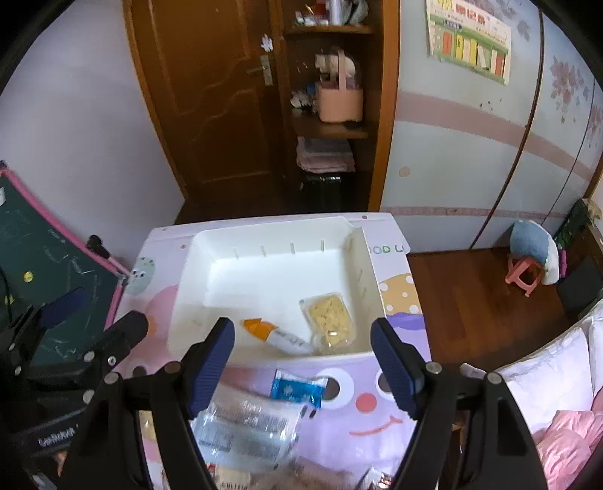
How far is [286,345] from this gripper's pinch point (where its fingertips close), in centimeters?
21.4

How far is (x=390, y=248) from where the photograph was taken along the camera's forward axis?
467 mm

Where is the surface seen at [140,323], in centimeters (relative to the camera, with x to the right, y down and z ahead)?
(-10.8, 4.2, 12.1)

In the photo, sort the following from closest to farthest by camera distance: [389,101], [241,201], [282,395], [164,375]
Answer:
1. [164,375]
2. [282,395]
3. [389,101]
4. [241,201]

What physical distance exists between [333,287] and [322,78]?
115.0 centimetres

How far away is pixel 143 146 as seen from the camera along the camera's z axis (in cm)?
104.1

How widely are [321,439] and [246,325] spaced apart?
0.21 m

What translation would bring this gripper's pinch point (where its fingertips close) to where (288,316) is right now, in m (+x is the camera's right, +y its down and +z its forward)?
(-0.026, 0.062, 0.264)

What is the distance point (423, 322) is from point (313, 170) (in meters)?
0.91

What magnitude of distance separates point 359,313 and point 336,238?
0.500ft

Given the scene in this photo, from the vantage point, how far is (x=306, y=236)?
439 mm

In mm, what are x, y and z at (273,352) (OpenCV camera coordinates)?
(-46, 152, 352)

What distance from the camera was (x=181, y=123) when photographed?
3.781 feet

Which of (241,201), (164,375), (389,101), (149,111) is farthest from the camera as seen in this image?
(241,201)

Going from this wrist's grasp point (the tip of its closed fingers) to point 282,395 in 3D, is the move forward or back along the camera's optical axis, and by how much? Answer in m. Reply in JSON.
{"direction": "forward", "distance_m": 0.169}

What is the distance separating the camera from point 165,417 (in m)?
0.05

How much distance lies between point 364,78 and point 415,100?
0.22 m

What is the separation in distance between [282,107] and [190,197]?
3.309 ft

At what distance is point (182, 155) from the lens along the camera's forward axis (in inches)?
52.84

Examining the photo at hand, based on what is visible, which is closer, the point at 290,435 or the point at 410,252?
the point at 290,435

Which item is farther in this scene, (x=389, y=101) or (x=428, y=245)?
(x=428, y=245)

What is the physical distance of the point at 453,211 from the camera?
988mm

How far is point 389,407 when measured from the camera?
0.930 feet

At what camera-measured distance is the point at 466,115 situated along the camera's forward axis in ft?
1.89

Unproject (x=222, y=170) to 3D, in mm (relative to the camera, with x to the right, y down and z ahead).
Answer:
(-564, -628, 1486)

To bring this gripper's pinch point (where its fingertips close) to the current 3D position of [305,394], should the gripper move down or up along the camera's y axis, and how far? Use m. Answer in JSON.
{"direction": "down", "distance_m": 0.159}

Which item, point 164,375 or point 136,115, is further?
point 136,115
